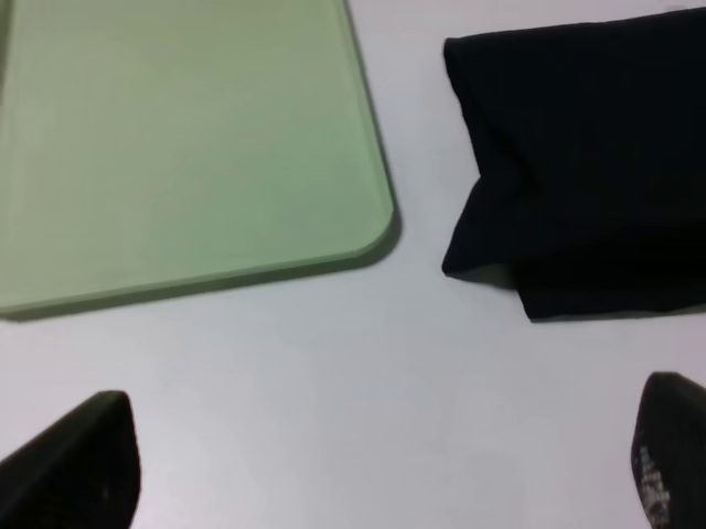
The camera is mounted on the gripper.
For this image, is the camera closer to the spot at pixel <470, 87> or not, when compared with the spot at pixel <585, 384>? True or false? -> false
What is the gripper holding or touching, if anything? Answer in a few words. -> Nothing, it looks empty
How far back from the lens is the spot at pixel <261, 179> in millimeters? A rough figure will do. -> Somewhere near 434mm.
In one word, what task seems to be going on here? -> Folding
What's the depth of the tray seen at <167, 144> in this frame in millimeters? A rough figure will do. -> Its depth is about 450mm.
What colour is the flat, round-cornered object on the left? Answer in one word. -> Green
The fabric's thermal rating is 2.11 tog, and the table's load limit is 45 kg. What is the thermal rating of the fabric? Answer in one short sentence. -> The fabric's thermal rating is 2.11 tog.
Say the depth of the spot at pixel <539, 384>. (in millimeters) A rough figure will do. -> About 366mm from the camera.
